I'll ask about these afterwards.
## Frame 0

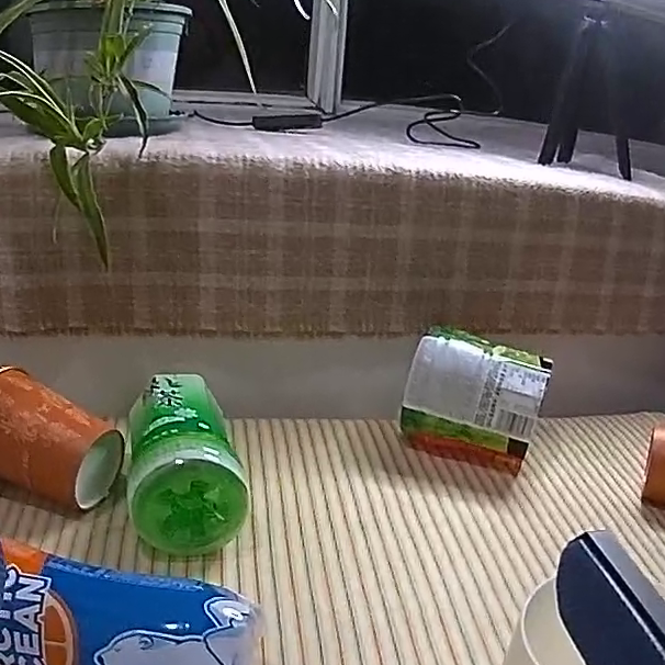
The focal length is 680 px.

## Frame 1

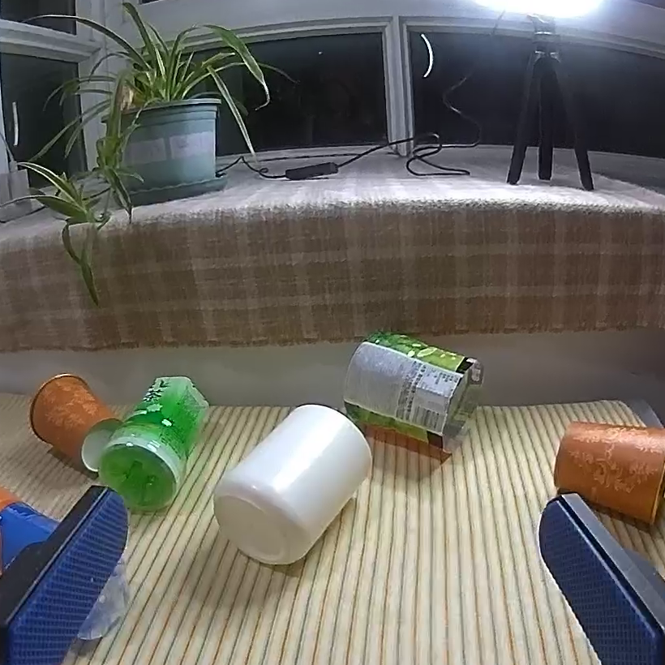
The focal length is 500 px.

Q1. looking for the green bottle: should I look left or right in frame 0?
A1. left

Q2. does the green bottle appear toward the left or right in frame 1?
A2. left

